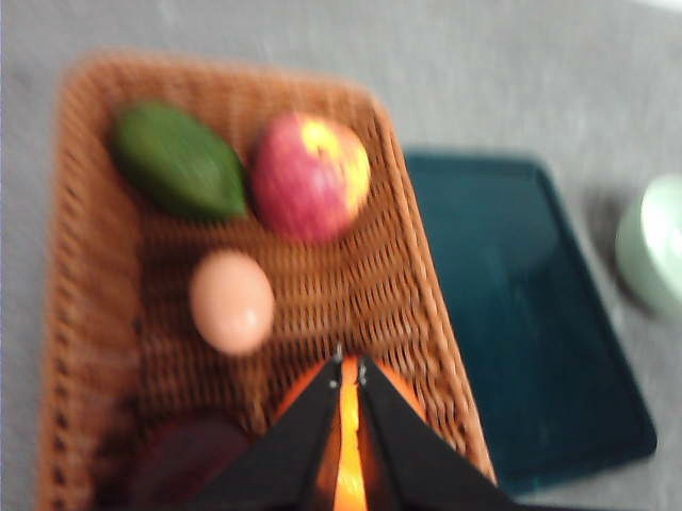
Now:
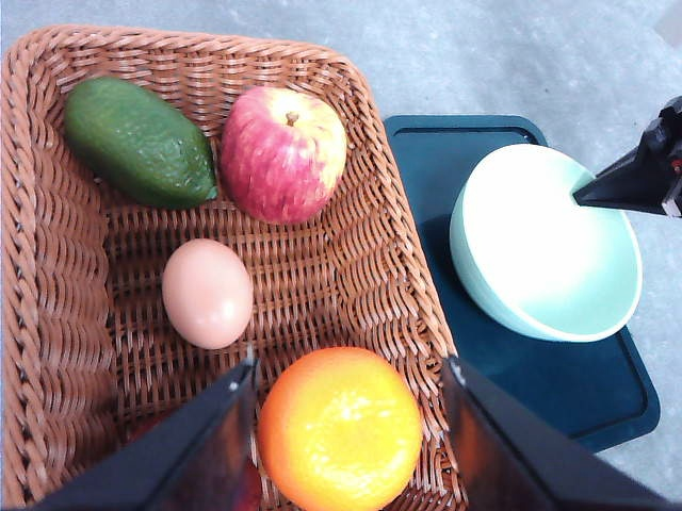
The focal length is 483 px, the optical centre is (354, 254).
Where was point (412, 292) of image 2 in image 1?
[424, 311]
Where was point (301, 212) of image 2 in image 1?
[322, 231]
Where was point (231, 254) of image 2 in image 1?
[256, 267]
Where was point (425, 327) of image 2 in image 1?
[435, 345]
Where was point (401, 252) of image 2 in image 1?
[414, 273]
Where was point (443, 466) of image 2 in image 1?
hidden
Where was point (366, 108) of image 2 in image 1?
[387, 136]
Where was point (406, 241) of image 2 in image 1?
[420, 262]
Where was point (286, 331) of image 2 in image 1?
[301, 342]
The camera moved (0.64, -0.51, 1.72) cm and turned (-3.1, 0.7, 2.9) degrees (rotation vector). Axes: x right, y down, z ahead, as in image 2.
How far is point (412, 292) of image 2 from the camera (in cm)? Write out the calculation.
In image 1: (424, 311)
Lens distortion: small
Without the rotation = (424, 311) rotated by (3.1, -0.7, -2.9) degrees = (420, 281)
Shift in y = 281 − 292 = -11 px
Pixels from centre = 281 − 254 = 27 px
Depth = (focal length × move down − pixels from centre × move ahead) / shift = (483 × (-0.51) − 27 × 1.72) / (-11) = (-246.33 − 46.44) / (-11) = -292.77 / (-11) = 26.6 cm
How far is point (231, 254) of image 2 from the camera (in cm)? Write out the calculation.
In image 1: (256, 267)
Lens distortion: small
Without the rotation = (256, 267) rotated by (3.1, -0.7, -2.9) degrees = (250, 246)
Shift in x = 250 − 231 = 19 px
Pixels from centre = 250 − 354 = -104 px
Depth = (focal length × move right − pixels from centre × move ahead) / shift = (483 × 0.64 − (-104) × 1.72) / 19 = (309.12 − (-178.88)) / 19 = 488 / 19 = 25.7 cm
